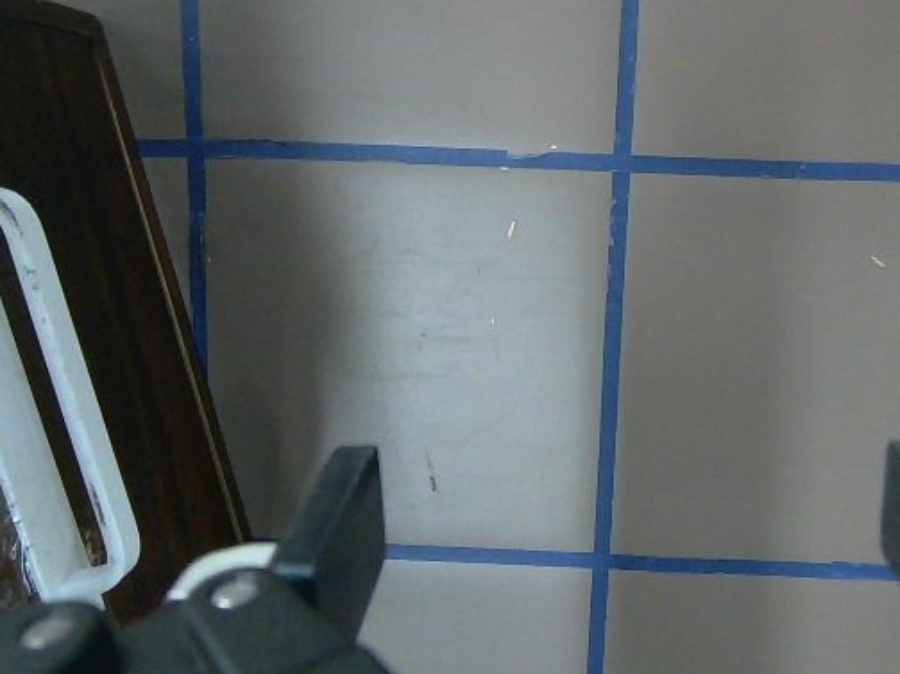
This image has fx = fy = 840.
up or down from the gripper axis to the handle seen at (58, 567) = down
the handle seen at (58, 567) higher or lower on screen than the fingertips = lower
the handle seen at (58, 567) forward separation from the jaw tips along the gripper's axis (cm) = 14.0
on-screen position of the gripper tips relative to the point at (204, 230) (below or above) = below
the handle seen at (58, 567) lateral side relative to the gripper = left
